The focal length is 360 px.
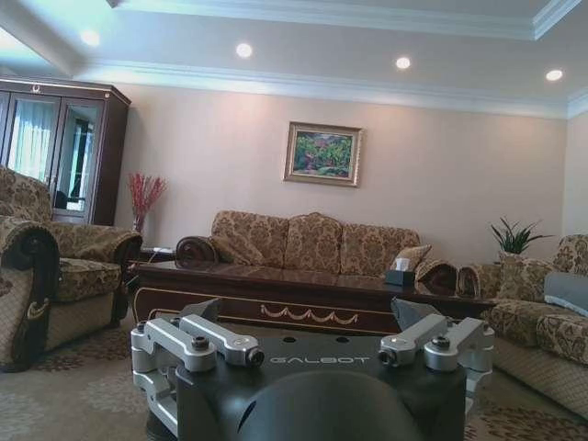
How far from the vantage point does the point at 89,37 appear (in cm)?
353.9

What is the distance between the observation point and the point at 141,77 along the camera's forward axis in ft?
13.15

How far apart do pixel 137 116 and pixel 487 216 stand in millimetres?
3937

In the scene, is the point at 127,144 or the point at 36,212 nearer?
the point at 36,212

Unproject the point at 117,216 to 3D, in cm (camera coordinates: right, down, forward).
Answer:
(-187.8, -8.0, 390.3)

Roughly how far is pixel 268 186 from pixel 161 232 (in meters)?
1.26

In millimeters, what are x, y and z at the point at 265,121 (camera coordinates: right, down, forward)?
(-257, -1115, 3928)

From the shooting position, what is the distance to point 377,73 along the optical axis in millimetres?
3693

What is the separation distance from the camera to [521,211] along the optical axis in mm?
3746

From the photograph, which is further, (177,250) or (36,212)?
(177,250)

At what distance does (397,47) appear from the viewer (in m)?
3.21

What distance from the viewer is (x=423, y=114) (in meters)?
3.88

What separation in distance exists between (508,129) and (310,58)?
2.26 meters

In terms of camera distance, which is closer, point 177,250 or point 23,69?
point 177,250

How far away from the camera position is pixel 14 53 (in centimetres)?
366.3

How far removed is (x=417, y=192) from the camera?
12.481 ft

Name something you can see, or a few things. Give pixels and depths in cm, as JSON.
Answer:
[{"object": "table", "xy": [303, 294], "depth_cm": 168.3}]

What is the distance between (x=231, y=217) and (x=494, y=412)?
8.652ft
